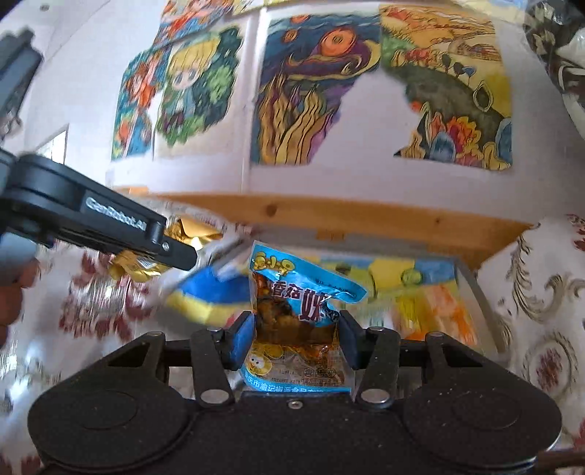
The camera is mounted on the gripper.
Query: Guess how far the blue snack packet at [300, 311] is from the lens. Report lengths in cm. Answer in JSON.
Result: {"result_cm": 13.3}
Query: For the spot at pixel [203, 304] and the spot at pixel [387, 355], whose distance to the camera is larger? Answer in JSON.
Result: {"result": "spot at pixel [203, 304]"}
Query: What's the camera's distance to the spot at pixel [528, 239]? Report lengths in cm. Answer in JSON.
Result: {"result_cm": 26.4}
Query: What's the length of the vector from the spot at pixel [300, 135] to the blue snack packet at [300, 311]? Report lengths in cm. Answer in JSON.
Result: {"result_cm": 44.8}
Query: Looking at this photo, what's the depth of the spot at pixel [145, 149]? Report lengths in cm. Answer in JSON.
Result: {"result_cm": 64.6}
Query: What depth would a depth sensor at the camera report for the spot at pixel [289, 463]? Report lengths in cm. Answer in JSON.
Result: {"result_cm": 3.7}
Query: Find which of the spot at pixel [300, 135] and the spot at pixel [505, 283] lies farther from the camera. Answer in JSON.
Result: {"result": "spot at pixel [300, 135]"}
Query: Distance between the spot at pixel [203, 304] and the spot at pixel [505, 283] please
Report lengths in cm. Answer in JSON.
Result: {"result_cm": 36.7}
